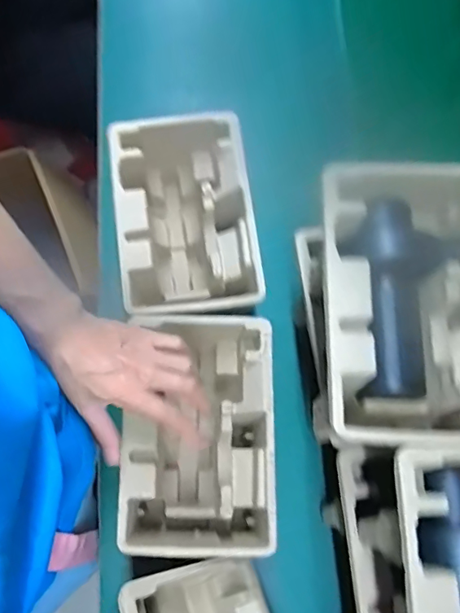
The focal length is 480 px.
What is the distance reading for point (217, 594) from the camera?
445mm

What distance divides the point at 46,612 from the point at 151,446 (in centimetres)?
21.7

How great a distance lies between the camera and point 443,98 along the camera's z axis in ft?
2.67

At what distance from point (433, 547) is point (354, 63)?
731mm

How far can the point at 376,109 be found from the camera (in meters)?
0.84

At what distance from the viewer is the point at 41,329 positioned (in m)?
0.37

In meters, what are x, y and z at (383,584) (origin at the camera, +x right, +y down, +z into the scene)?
(0.136, 0.250, 0.416)

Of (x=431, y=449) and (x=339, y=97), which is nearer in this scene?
(x=431, y=449)

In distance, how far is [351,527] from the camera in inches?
16.65

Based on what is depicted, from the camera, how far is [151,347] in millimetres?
420

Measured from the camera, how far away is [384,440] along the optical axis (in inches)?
13.74

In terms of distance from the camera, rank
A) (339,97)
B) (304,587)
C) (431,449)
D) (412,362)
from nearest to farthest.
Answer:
(431,449) → (412,362) → (304,587) → (339,97)

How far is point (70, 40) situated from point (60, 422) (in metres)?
0.87

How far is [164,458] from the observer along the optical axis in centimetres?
50.9

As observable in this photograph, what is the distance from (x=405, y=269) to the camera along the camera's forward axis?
0.43 m

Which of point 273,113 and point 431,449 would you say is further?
point 273,113

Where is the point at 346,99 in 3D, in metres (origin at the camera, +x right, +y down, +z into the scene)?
(0.179, -0.319, 0.849)

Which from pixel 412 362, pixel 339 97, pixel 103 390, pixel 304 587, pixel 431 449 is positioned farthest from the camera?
pixel 339 97

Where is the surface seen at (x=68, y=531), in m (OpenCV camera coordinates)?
(-0.141, 0.198, 0.389)

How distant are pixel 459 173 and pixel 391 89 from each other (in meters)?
0.46

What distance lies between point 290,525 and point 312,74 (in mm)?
692

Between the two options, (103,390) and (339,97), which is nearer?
(103,390)

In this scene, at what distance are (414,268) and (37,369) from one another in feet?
1.06
